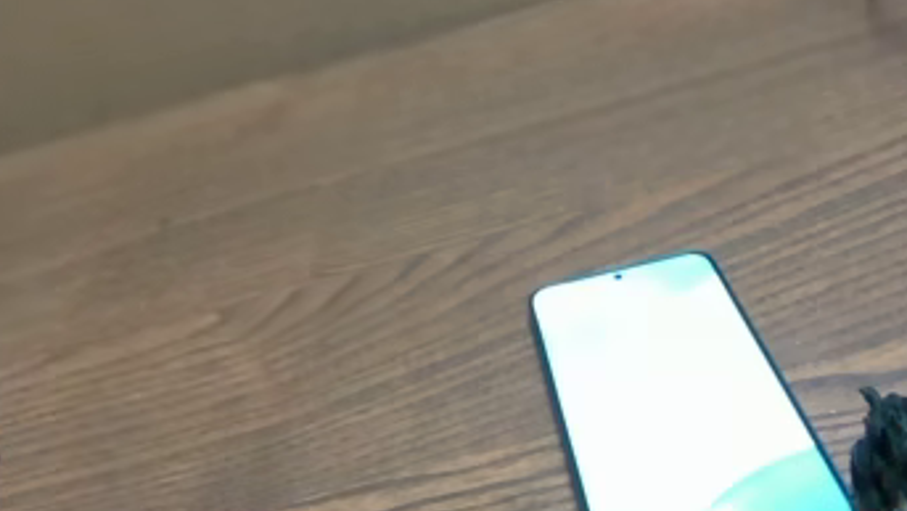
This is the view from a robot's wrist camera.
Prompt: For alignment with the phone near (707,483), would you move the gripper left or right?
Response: Right

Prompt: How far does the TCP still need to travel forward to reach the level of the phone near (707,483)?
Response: About 11.7 cm

